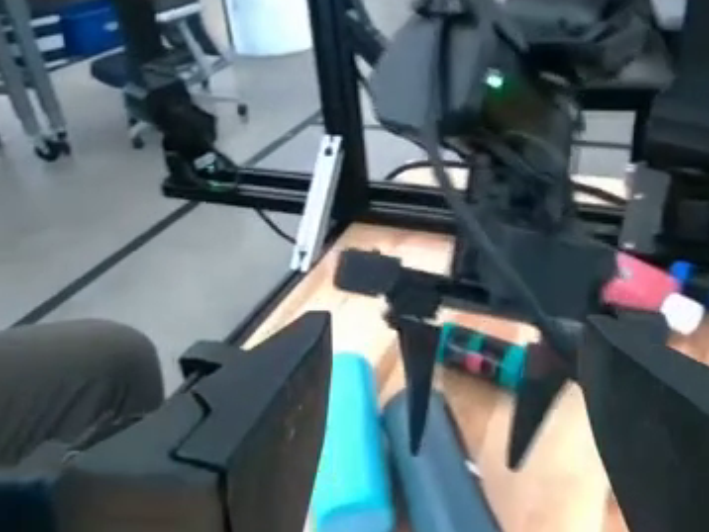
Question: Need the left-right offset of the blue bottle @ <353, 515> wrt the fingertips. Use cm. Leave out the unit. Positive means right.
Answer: -3.6

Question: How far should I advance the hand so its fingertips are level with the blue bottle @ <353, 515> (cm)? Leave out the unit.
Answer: 19.4

